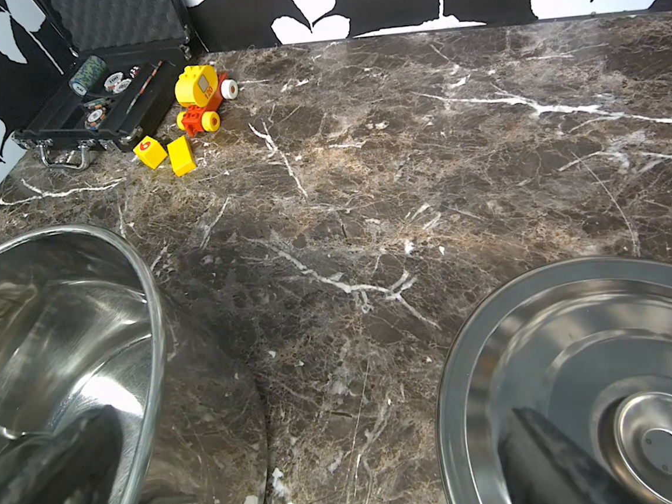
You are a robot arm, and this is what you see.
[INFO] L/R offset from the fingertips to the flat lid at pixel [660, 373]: 23.2 centimeters to the right
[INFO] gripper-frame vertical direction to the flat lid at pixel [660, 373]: down
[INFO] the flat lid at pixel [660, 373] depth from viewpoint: 25.8 centimeters
